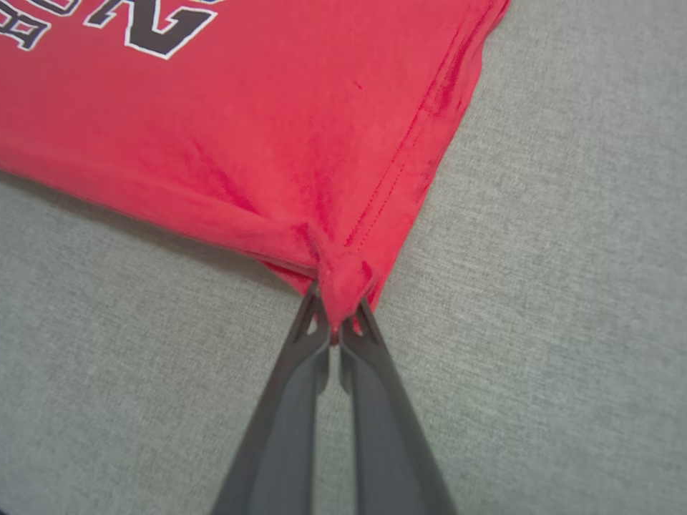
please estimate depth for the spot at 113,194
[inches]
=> approx. 5.8 inches
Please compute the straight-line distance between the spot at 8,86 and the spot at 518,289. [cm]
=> approx. 26.9 centimeters
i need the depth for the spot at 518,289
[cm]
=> approx. 14.1 centimeters
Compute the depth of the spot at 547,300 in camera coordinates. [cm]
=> approx. 14.0 centimeters
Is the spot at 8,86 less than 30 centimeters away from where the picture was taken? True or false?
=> true
